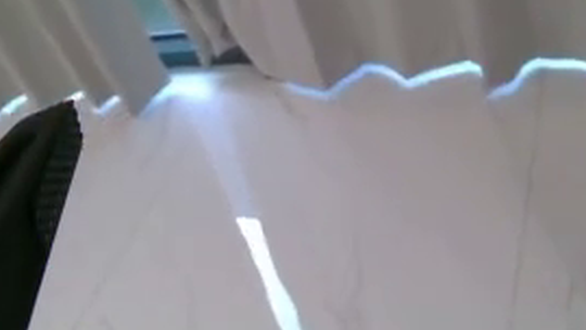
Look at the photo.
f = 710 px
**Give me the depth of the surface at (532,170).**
1.33 meters.

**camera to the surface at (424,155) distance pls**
1.44 meters.

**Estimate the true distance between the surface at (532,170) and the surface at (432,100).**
0.30 meters.

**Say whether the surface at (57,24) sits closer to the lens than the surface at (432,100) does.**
No.

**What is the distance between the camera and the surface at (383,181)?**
1.42 meters.

